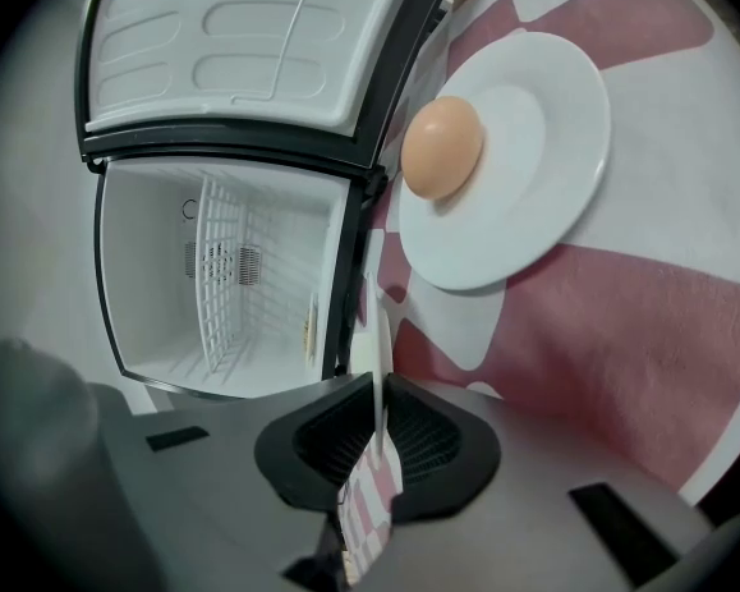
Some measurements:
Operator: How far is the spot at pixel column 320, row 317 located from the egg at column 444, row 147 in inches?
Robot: ~12in
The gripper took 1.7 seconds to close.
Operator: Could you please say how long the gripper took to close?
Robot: The gripper took 1.7 seconds to close.
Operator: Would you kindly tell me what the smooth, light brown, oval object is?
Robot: It is an egg.
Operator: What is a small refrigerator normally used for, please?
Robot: Keeping food and drinks cold
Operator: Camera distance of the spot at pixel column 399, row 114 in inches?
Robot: ~8in
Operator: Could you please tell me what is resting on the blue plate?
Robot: The plate is white; an egg.
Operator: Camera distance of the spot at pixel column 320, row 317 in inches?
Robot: ~13in
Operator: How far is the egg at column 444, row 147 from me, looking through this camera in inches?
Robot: ~3in
